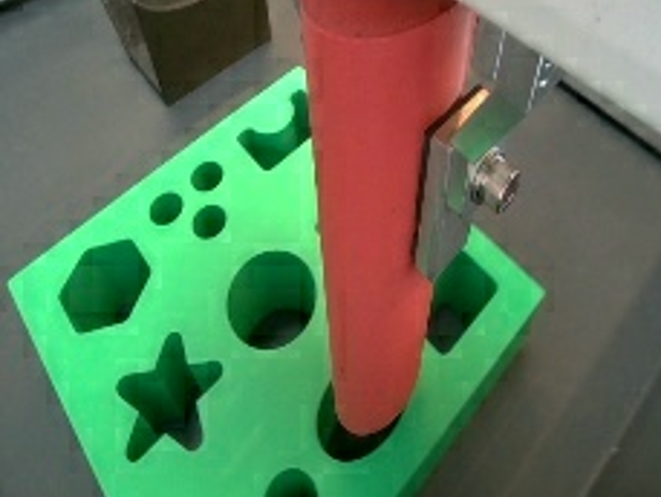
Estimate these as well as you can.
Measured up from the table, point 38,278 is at 5.0 centimeters.
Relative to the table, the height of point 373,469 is 4.9 centimeters.
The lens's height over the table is 26.9 centimeters.
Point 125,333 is 4.9 centimeters above the table.
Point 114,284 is 2.2 centimeters above the table.
